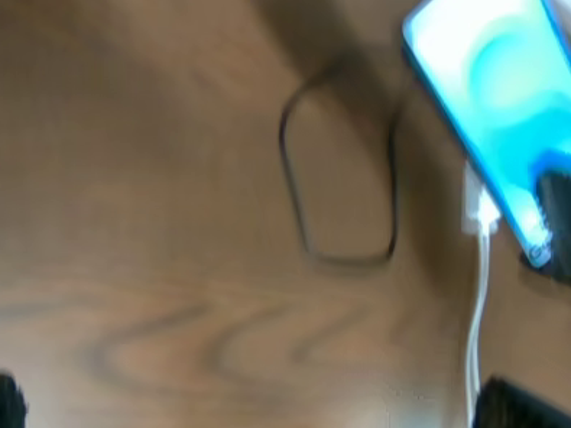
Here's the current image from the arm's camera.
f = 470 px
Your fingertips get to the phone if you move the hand 13.1 cm to the right, 5.0 cm up and 20.7 cm forward.
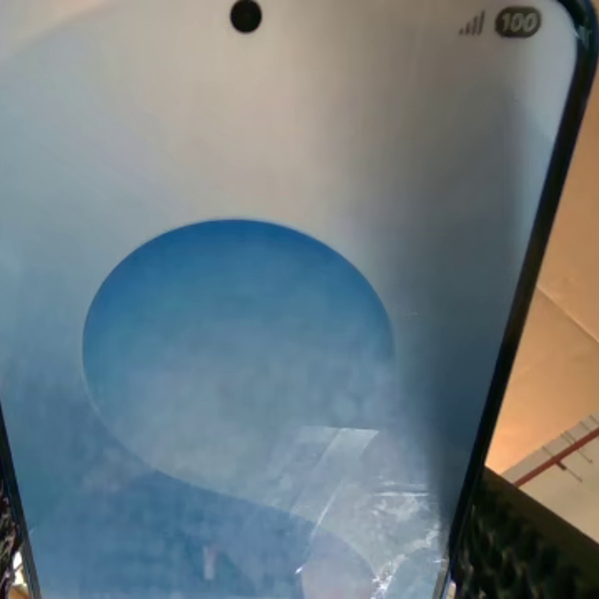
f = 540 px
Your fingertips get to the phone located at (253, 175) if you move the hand 0.3 cm to the right, 5.6 cm up and 0.3 cm back.
